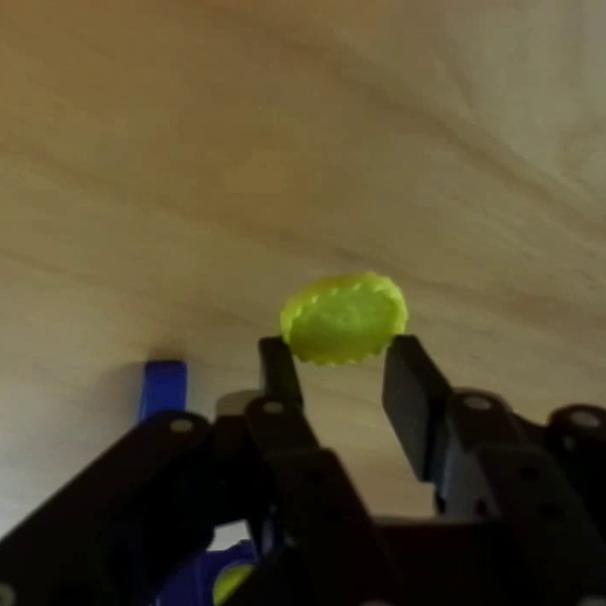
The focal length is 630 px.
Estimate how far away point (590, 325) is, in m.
0.247
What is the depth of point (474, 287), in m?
0.224
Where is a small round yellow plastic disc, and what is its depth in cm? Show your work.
Position in the image: (345, 316)
Edges: (281, 328), (407, 310)
Size in the image = sqrt((407 - 281)^2 + (328 - 310)^2) = 127 px
Physical size: about 3.2 cm
Distance from the camera = focal length * physical size / size in the image = 630 * 3.2 / 127 = 15.9 cm
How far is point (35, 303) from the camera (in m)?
0.197
